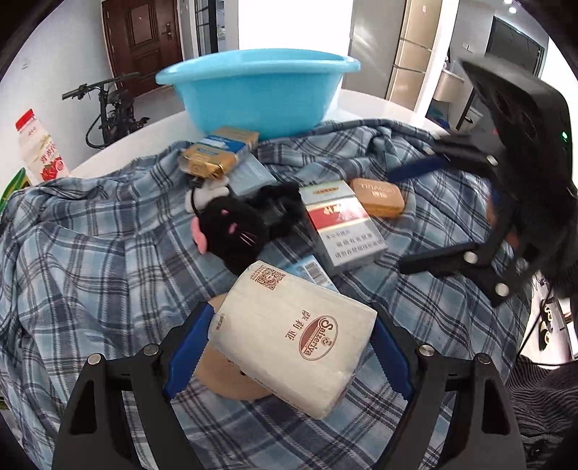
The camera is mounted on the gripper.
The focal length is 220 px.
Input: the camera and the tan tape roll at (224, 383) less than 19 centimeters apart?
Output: yes
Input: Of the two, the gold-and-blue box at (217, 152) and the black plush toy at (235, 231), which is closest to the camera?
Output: the black plush toy
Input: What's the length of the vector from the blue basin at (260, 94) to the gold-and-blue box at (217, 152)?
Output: approx. 8.2 centimeters
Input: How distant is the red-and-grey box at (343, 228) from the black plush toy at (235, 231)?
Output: approx. 9.0 centimeters
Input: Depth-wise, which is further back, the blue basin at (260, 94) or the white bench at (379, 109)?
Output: the white bench
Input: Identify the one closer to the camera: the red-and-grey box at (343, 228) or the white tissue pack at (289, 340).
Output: the white tissue pack
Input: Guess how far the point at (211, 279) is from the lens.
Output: approx. 17.7 centimeters
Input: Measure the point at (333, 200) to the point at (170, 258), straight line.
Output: approx. 16.2 centimeters
